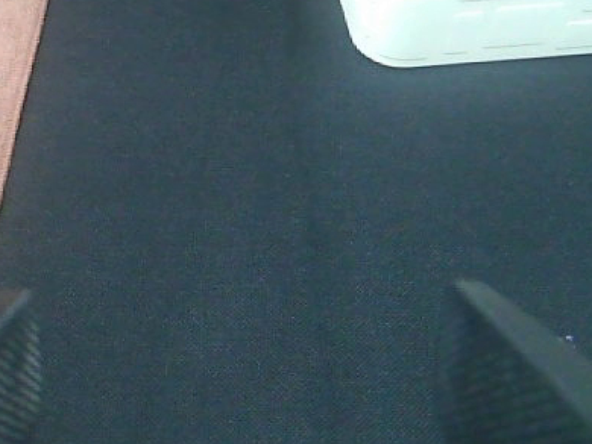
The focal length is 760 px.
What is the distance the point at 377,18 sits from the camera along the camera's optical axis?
0.455m

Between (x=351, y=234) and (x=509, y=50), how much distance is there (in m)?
0.171

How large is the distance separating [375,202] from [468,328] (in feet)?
1.039

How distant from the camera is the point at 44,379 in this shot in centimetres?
35.6

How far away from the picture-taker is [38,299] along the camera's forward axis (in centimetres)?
37.8

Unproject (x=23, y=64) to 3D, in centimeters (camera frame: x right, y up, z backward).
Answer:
(-17.3, 10.0, -46.4)

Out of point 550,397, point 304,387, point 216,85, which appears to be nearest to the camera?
point 550,397

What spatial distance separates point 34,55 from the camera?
0.469m

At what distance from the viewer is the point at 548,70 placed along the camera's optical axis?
1.622 ft

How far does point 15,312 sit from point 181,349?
0.270m

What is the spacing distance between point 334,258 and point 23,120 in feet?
0.661

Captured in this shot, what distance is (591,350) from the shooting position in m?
0.386

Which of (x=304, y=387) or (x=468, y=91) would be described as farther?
(x=468, y=91)

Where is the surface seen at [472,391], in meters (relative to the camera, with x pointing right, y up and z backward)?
(0.024, -0.023, -0.112)

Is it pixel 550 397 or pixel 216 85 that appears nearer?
pixel 550 397

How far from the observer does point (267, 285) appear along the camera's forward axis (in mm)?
393

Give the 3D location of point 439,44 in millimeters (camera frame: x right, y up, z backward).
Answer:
(88, 110, -469)

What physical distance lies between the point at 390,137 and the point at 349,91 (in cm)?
4.3

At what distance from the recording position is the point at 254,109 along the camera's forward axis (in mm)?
458

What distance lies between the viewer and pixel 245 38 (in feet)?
1.617

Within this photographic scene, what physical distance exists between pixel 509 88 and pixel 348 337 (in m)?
0.203

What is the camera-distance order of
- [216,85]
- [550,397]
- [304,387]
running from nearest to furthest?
[550,397] → [304,387] → [216,85]
